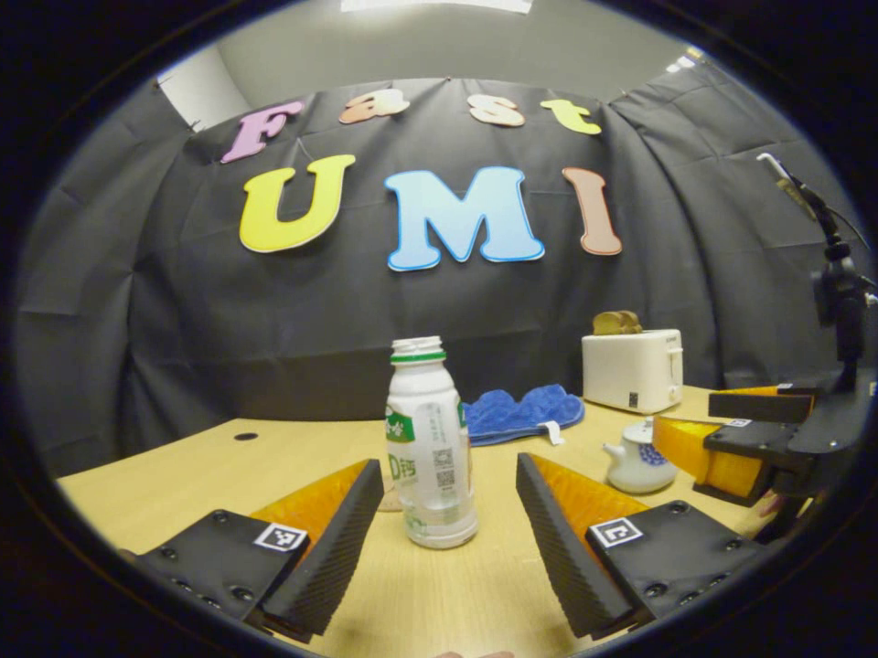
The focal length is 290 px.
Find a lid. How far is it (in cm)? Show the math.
Pixel: (411, 348)
Edges: (393, 351), (441, 347)
Size in the image = sqrt((441 - 393)^2 + (351 - 347)^2) = 48 px
Physical size ≈ 3.4 cm
Depth = focal length * physical size / size in the image = 290 * 3.4 / 48 = 20.5 cm
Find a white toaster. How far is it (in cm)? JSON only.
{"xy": [630, 359], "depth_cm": 49.7}
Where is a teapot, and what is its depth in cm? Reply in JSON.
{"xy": [643, 472], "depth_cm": 21.2}
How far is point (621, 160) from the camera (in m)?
0.757
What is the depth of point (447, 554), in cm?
19.2
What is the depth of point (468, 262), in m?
0.670
